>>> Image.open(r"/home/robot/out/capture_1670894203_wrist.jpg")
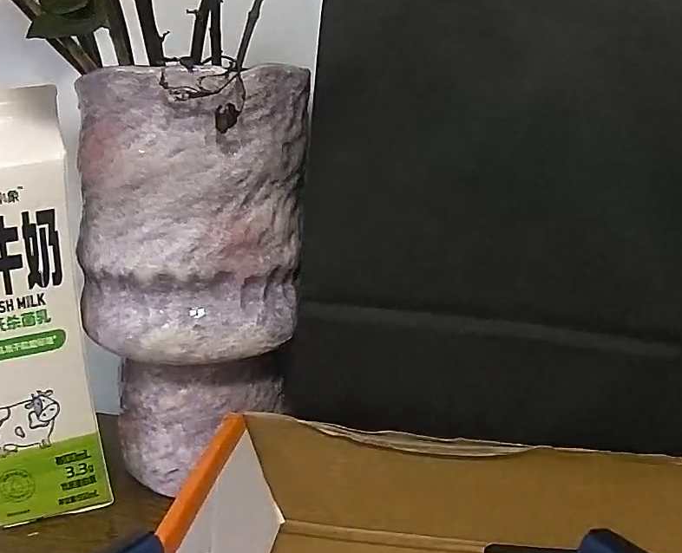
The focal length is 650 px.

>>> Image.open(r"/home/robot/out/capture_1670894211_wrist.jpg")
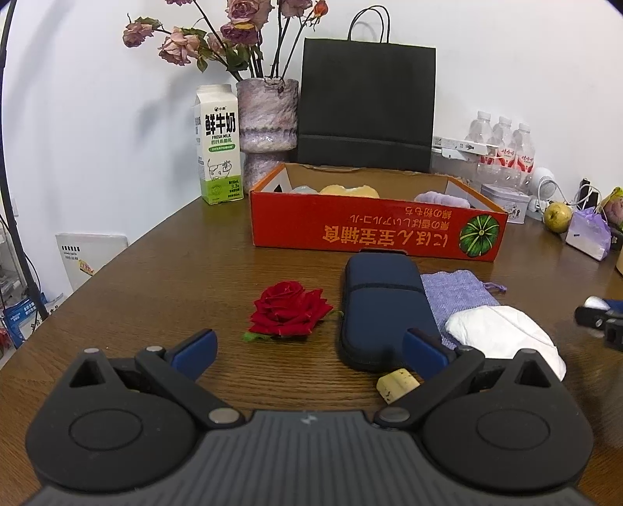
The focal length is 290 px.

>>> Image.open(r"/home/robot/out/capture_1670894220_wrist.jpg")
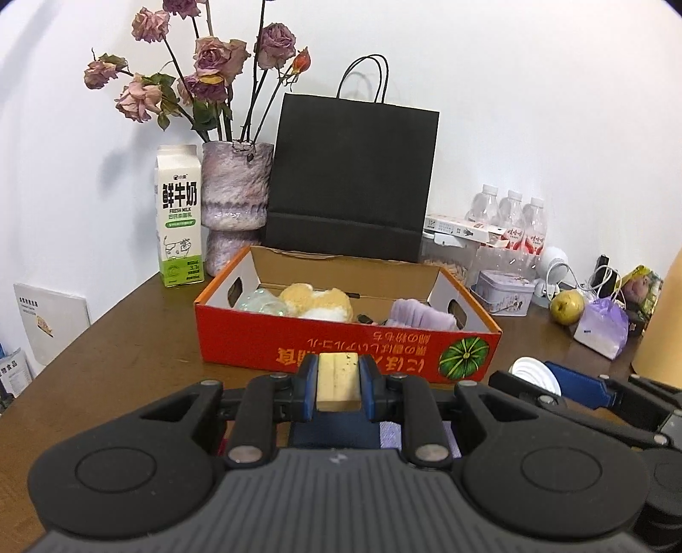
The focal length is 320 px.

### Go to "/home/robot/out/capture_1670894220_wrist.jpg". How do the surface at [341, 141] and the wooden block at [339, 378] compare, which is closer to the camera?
The wooden block at [339, 378], by the look of it.

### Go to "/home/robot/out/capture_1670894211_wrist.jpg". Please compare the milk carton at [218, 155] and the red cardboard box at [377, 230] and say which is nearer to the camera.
It's the red cardboard box.

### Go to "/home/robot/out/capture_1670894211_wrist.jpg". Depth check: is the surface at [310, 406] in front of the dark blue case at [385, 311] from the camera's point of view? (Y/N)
Y

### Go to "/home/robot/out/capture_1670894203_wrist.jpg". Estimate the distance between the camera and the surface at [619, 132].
The camera is 27.1cm from the surface at [619, 132].

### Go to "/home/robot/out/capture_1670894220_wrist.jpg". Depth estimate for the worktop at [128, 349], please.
Roughly 31.8cm from the viewpoint.

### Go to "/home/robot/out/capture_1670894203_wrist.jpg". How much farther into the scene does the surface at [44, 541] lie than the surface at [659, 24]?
Looks like 5.8cm.

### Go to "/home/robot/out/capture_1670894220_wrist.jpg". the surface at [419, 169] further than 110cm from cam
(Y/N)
N

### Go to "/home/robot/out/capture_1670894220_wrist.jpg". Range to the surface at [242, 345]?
It's 31.5cm away.

